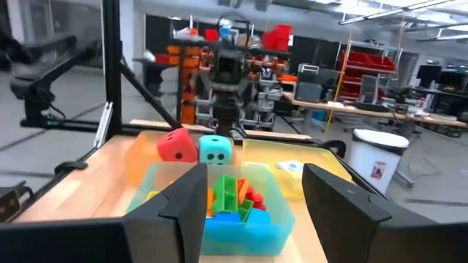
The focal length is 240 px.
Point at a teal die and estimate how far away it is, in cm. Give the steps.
Position in the image: (215, 146)
Edges: (199, 150), (232, 150)
Size in pixels = 232 − 199 = 33 px
True size ≈ 7.9 cm
Distance from the camera = focal length × true size ÷ size in pixels = 240 × 7.9 ÷ 33 = 57.5 cm
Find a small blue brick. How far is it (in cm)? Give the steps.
Position in the image: (259, 216)
Edges: (248, 216), (270, 216)
Size in pixels = 270 − 248 = 22 px
True size ≈ 3.9 cm
Distance from the camera = focal length × true size ÷ size in pixels = 240 × 3.9 ÷ 22 = 42.5 cm
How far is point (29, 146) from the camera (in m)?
2.347
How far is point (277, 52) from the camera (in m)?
2.235
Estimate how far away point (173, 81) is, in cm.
278.9
